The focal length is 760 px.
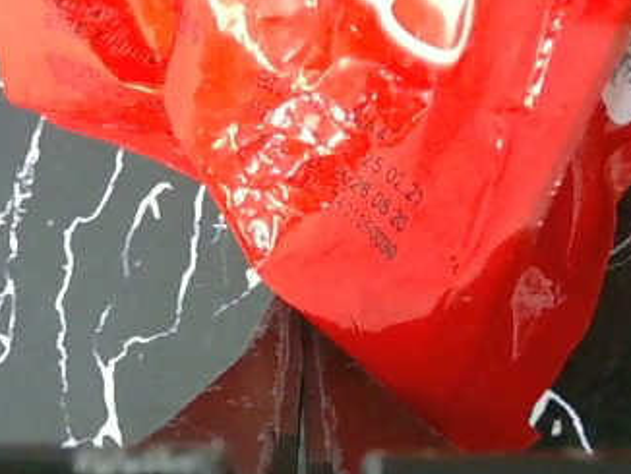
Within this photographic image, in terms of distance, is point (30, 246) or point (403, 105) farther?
point (30, 246)

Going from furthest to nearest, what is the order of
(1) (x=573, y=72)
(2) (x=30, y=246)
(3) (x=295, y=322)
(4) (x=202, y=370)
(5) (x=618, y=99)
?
(2) (x=30, y=246) > (4) (x=202, y=370) > (3) (x=295, y=322) > (5) (x=618, y=99) > (1) (x=573, y=72)

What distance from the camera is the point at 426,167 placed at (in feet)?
0.317

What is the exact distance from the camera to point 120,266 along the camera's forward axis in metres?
0.203

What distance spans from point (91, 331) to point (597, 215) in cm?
14.4

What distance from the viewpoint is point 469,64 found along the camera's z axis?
0.304 feet

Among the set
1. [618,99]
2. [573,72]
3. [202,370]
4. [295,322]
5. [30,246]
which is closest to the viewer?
[573,72]

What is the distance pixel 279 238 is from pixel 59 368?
0.128 metres

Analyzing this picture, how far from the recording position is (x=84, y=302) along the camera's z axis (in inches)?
8.25

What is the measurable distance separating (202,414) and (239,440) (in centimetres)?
1.1

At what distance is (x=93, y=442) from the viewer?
0.204m

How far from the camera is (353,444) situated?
8.2 centimetres

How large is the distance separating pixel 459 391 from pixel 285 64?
0.051 m

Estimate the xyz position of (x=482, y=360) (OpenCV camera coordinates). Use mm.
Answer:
(22, 17, 102)

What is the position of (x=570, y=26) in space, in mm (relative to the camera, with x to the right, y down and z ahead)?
(29, -24, 85)

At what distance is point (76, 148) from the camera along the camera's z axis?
0.216 metres

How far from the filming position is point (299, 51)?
0.105 meters

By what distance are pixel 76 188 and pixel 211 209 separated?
50 millimetres

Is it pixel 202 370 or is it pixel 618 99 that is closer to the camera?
pixel 618 99

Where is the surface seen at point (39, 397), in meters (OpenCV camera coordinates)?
(-0.079, 0.046, 0.217)

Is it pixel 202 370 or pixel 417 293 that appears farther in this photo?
pixel 202 370

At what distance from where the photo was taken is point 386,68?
99 mm
